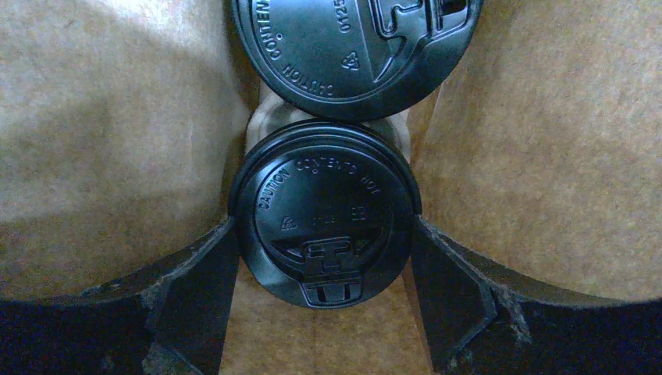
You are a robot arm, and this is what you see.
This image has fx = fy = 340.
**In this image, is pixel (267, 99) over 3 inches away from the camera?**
yes

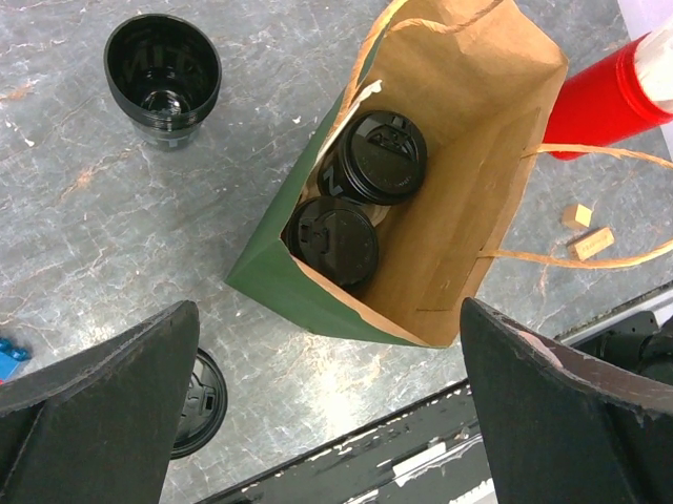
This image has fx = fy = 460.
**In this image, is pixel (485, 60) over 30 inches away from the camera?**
no

